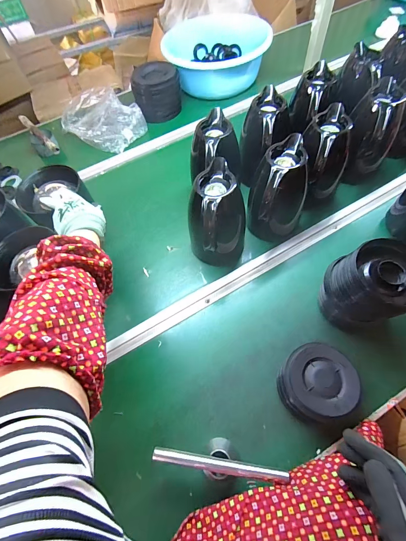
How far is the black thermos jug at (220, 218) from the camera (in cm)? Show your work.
Endpoints: (217, 157), (216, 266)
Physical size ≈ 23.2 cm
Size in the image = sqrt((217 - 216)^2 + (266 - 157)^2) = 109 px
Focal length ≈ 270 px
Depth = focal length * physical size / size in the image = 270 * 23.2 / 109 = 57.5 cm
